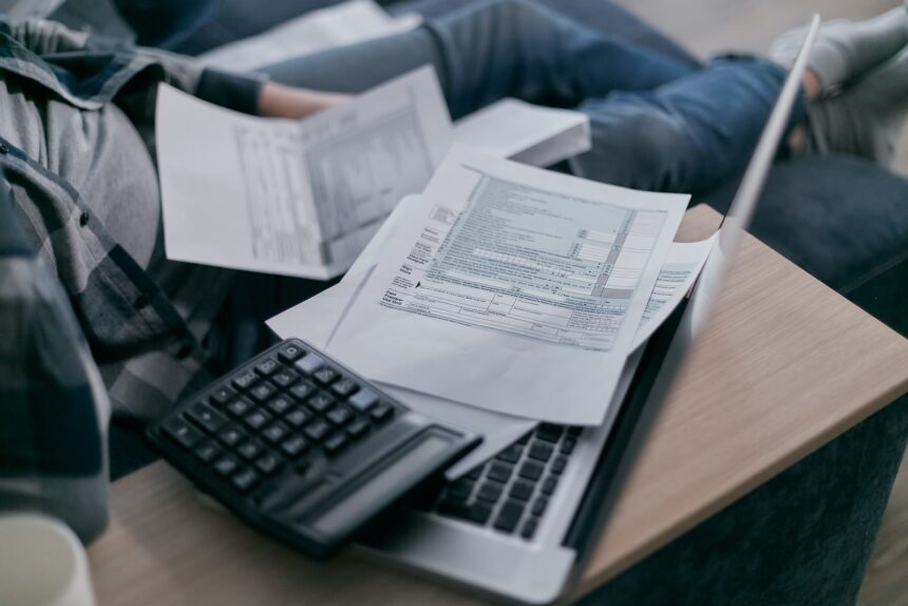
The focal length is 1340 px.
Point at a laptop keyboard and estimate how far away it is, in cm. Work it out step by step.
Position in the image: (512, 483)
Edges: (455, 518), (582, 431)
Apparent size = √((582 − 455)² + (518 − 431)²) = 154 px
Real size ≈ 8.8 cm
Depth = focal length × real size ÷ apparent size = 1340 × 8.8 ÷ 154 = 76.6 cm
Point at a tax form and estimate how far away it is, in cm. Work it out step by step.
Position in the image: (511, 289)
Edges: (330, 353), (679, 223)
Apparent size = √((679 − 330)² + (353 − 223)²) = 372 px
Real size ≈ 24.4 cm
Depth = focal length × real size ÷ apparent size = 1340 × 24.4 ÷ 372 = 87.9 cm
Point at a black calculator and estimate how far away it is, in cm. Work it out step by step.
Position in the image: (305, 447)
Edges: (150, 431), (473, 447)
Apparent size = √((473 − 150)² + (447 − 431)²) = 323 px
Real size ≈ 18.7 cm
Depth = focal length × real size ÷ apparent size = 1340 × 18.7 ÷ 323 = 77.6 cm
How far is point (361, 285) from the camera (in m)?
0.904
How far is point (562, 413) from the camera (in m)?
0.802
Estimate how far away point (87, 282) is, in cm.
100.3
